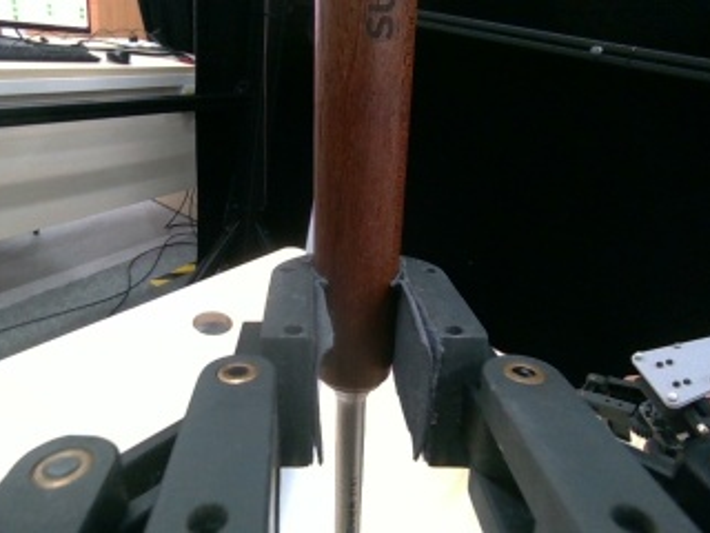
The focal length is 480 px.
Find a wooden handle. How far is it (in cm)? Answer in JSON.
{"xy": [364, 27], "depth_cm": 8.0}
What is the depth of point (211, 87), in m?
1.340
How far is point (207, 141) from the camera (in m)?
1.406
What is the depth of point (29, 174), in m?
1.382
